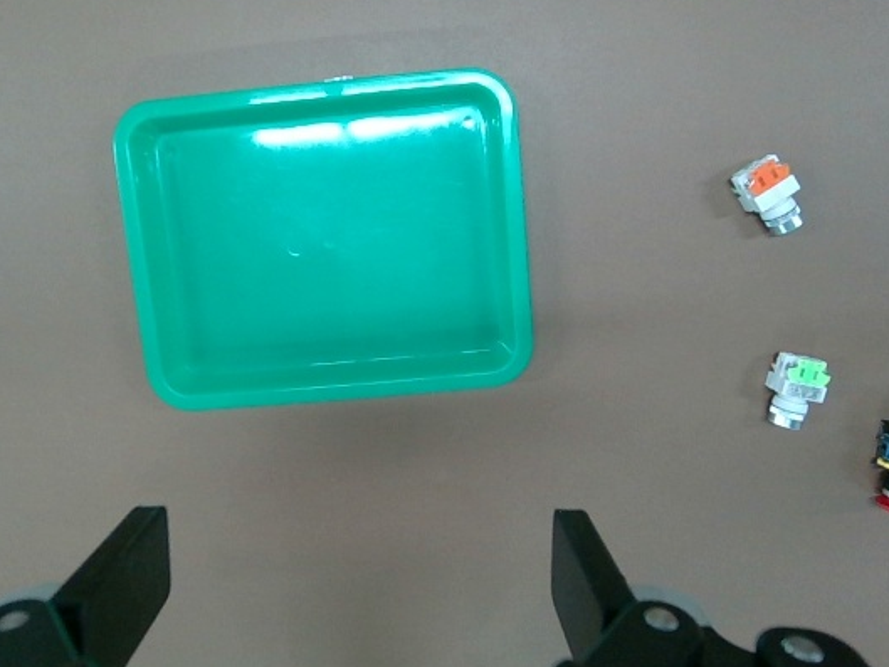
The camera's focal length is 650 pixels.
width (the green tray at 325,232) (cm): 32.9
